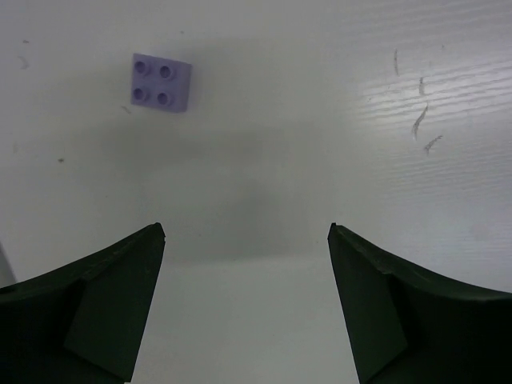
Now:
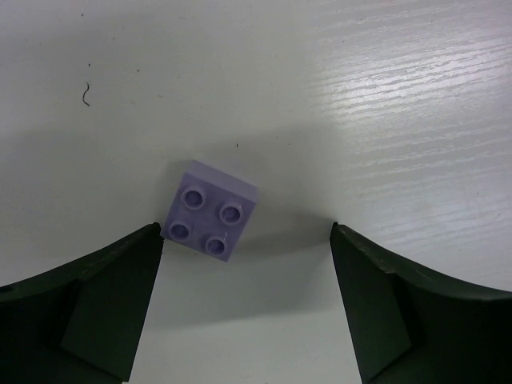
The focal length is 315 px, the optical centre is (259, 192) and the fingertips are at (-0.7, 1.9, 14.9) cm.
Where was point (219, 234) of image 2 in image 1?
[161, 88]
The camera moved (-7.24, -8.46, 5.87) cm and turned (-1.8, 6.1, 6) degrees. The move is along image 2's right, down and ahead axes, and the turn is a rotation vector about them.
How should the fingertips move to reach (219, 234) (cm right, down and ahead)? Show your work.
In image 1: (161, 88)
Lens distortion: small
Corrected for the turn = (161, 88) rotated by (1.8, -6.1, -6) degrees = (110, 85)
Parallax in y = 85 - 234 = -149 px
Pixels from centre = 85 - 192 = -107 px
Depth = (focal length · move down - pixels from centre · move ahead) / parallax = (315 · (-8.46) - (-107) · 5.87) / (-149) = (-2664.9 - (-628.09)) / (-149) = -2036.81 / (-149) = 13.7 cm
Right of the camera = (x - centre x) · depth / focal length = (219 - 259) · 13.7 / 315 = -1.7 cm
Down from the camera = (y - centre y) · depth / focal length = (234 - 192) · 13.7 / 315 = 1.8 cm
From the fingertips = (right, down, depth) - fingertips = (-1.7, 1.8, 13.7) - (-0.7, 1.9, 14.9) = (-1.0, -0.1, -1.2) cm
If I closed now, would that point be between the fingertips? maybe
